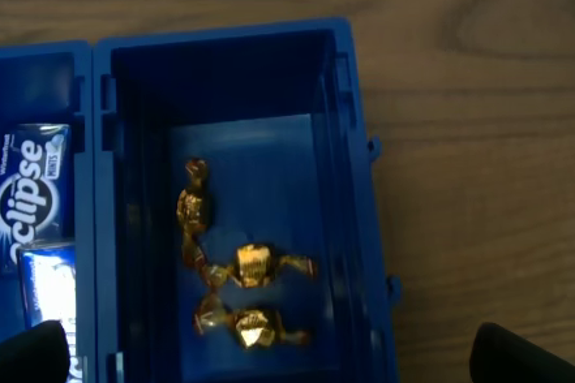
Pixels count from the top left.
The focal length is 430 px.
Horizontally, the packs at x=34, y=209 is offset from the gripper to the left.
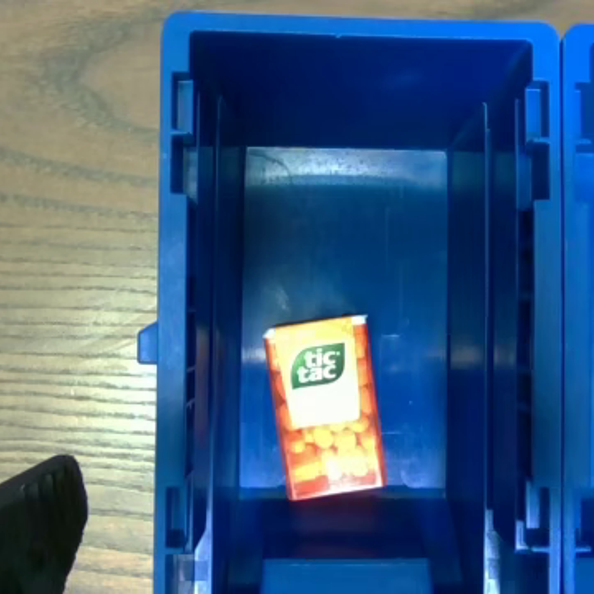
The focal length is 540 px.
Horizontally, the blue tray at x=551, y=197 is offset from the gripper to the right.
